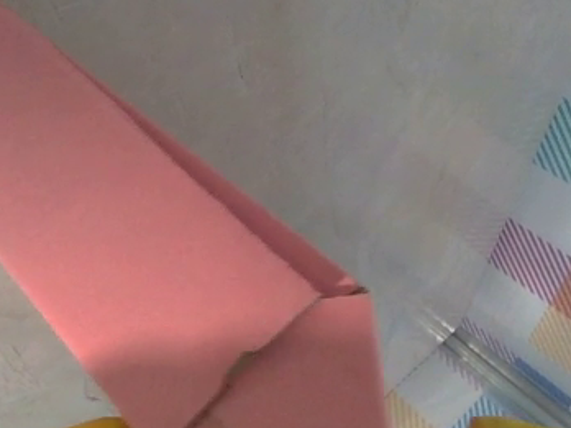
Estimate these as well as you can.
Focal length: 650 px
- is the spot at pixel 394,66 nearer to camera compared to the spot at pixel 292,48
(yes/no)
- no
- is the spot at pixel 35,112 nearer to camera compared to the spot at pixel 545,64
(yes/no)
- yes
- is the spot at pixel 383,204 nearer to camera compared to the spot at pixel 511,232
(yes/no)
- yes
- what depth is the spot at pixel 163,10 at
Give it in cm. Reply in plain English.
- Its depth is about 20 cm.
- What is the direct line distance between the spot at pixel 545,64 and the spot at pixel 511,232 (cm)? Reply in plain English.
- Around 30 cm.
